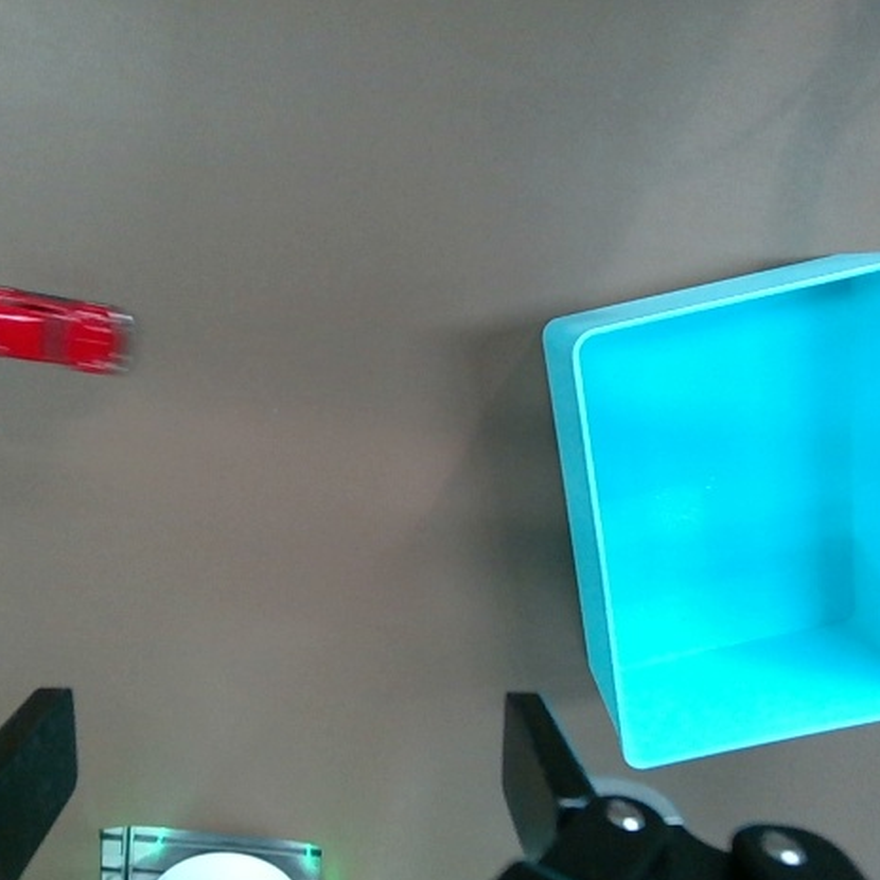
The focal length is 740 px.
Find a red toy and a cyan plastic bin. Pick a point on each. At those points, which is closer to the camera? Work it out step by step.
Red toy: pixel (6, 320), depth ≈ 48.3 cm
Cyan plastic bin: pixel (750, 421), depth ≈ 54.6 cm
Depths: 48.3 < 54.6
Answer: red toy
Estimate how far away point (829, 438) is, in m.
0.552
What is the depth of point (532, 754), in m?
0.125
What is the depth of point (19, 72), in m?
0.464
